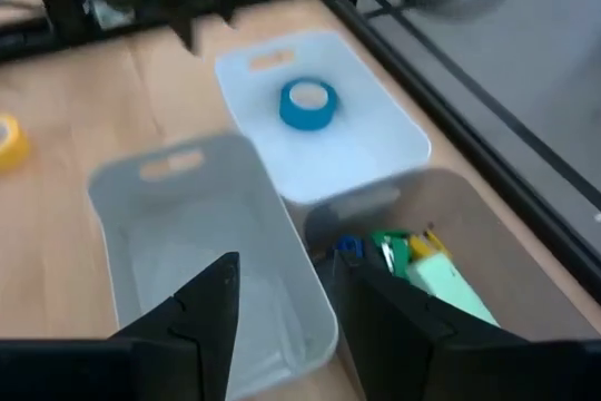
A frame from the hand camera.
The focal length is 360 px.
[INFO] the white bin at [372, 145] lateral side: right
[INFO] gripper move toward the blue roll at [308, 103] (millimetres; positive means right and up and forward): (+52, +20, +313)
[INFO] L/R offset to the brown bin at [516, 256] (millimetres; count right as positive): +179
